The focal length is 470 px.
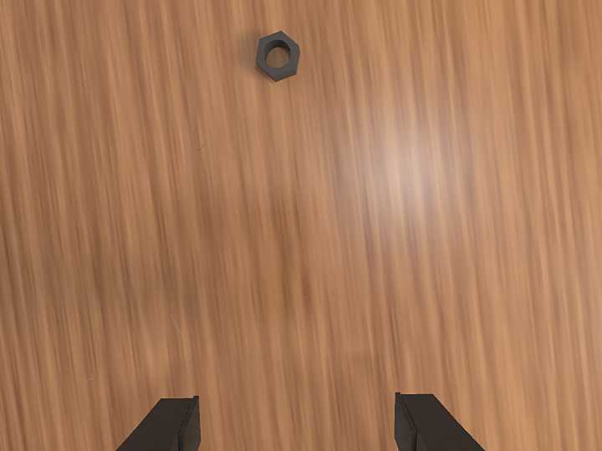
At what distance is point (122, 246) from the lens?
163mm

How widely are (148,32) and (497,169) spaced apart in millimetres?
125

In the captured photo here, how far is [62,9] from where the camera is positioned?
162 millimetres

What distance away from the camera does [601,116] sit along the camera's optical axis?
0.490ft

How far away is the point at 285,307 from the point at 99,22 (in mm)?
116

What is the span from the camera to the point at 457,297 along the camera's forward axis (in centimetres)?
15.5

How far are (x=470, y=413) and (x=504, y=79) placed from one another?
0.361 feet

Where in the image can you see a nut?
(273, 43)

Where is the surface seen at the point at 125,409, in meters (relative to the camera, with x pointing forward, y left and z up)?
(0.165, 0.062, -0.065)

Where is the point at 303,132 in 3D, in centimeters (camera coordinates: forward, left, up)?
(15.7, -0.1, 3.1)

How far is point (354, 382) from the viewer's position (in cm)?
15.8

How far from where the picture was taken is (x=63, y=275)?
0.542ft

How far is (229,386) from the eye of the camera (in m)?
0.16

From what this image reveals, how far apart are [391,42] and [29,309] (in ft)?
0.51

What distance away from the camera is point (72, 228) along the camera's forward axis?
164 mm
